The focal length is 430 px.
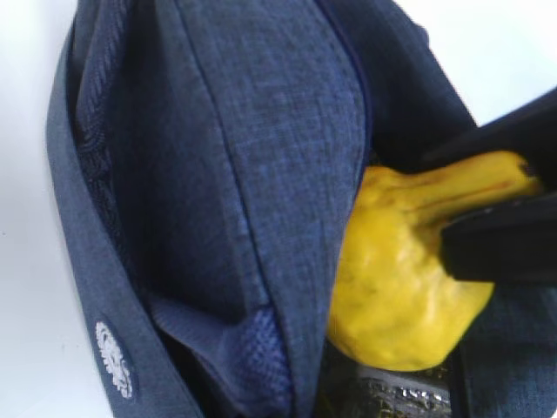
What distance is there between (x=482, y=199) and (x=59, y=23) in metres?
0.28

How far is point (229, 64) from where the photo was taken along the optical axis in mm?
118

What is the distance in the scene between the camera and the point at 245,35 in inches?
4.78

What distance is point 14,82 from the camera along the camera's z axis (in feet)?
0.83

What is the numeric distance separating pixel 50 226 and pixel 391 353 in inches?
7.56

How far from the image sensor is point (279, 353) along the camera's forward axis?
106 mm

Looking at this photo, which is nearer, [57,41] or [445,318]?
[445,318]

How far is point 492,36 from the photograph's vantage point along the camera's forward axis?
17.12 inches

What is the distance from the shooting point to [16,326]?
0.21m

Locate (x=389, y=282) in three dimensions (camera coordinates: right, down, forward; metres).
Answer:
(0.033, 0.026, 0.128)

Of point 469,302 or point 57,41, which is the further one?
point 57,41

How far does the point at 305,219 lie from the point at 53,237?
175mm

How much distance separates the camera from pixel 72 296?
226mm

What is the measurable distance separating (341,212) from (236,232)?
0.03 metres

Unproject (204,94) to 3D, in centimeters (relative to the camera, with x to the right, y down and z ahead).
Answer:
(-2.0, -2.7, 11.7)

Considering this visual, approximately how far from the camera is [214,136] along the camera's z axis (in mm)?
115

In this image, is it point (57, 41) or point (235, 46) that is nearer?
point (235, 46)

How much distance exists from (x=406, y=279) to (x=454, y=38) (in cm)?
35.7

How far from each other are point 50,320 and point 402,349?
0.18m

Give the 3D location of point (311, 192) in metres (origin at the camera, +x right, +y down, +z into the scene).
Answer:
(0.009, -0.001, 0.117)

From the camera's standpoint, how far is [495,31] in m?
0.44
